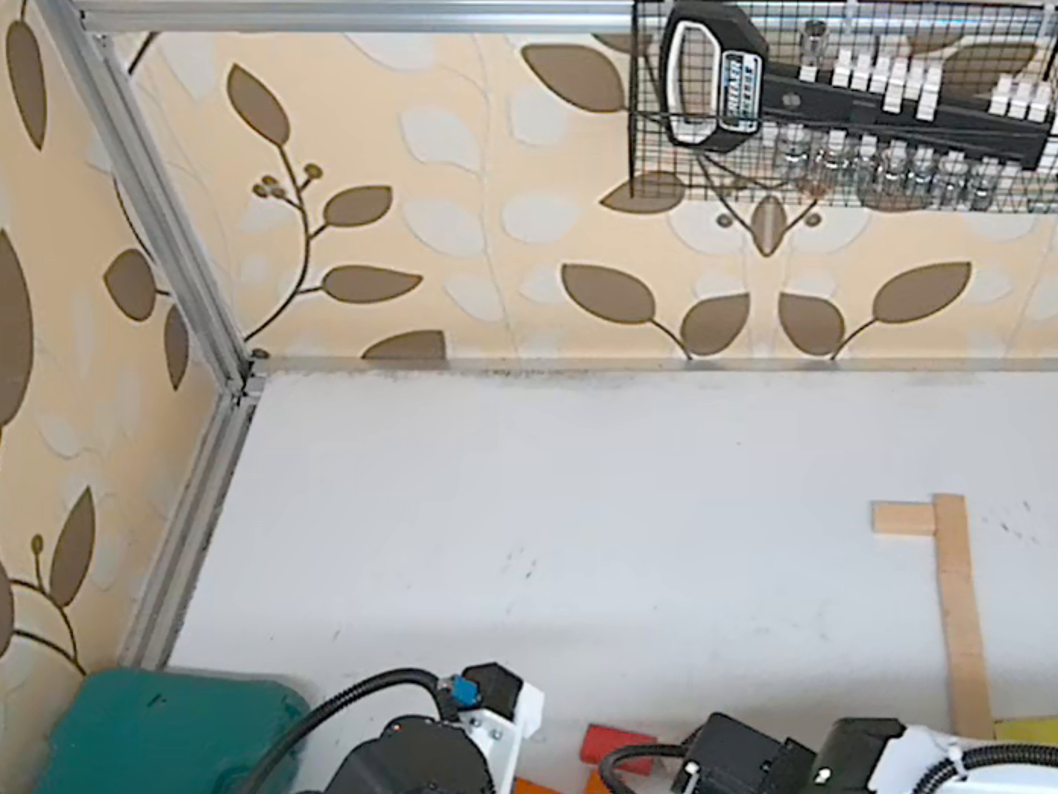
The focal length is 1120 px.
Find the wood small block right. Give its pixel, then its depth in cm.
(891, 519), 109.2 cm
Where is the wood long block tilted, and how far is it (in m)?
(954, 559), 1.063 m
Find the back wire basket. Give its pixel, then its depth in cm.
(1035, 37), 93.8 cm
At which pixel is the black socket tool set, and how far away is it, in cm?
(720, 85), 87.3 cm
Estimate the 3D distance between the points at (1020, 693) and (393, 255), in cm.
74.5
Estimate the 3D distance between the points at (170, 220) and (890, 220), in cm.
71.3
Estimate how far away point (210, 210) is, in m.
1.113
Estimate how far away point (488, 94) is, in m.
1.011
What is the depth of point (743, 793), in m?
0.693
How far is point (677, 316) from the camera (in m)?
1.219
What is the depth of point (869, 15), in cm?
92.2
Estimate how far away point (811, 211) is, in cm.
111.0
